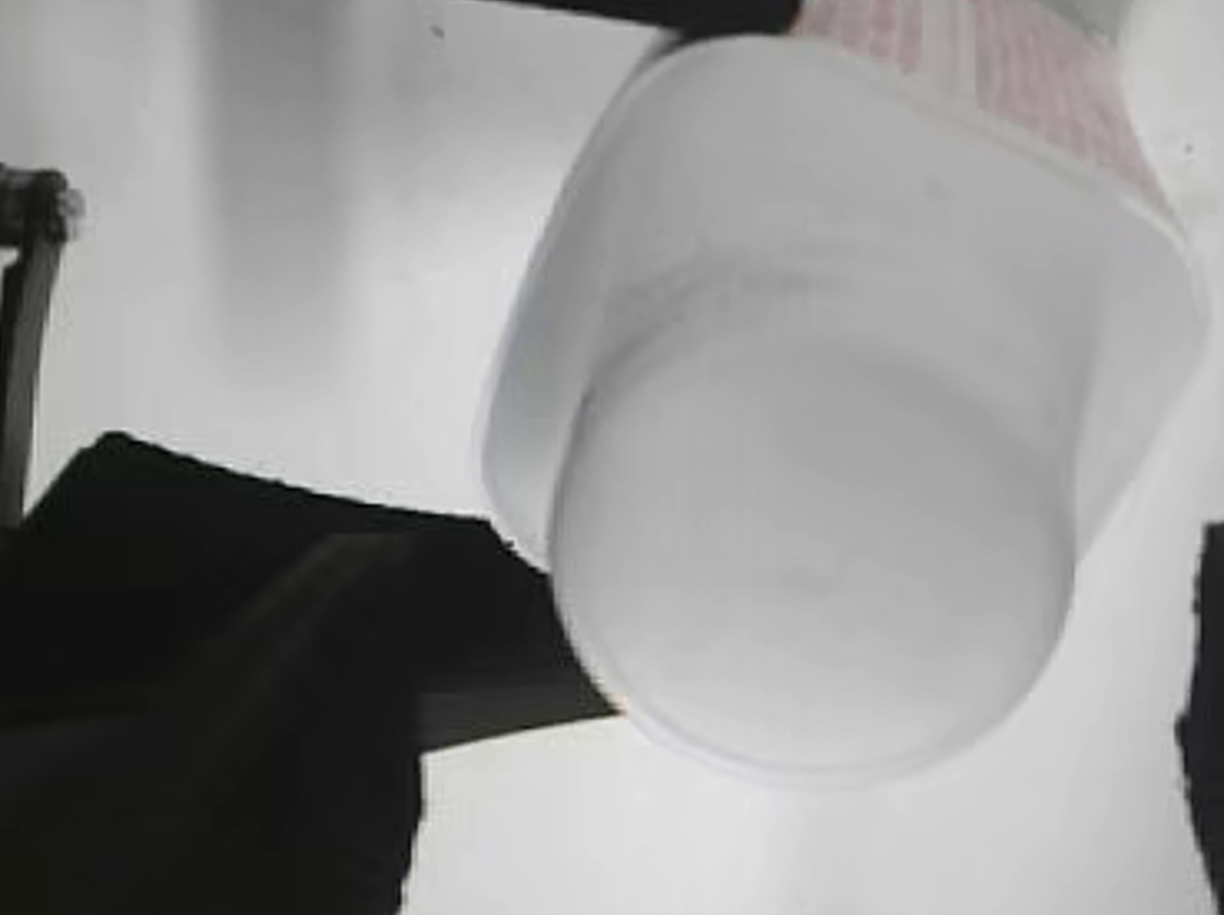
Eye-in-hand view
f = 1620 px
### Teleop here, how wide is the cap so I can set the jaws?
3.8 cm

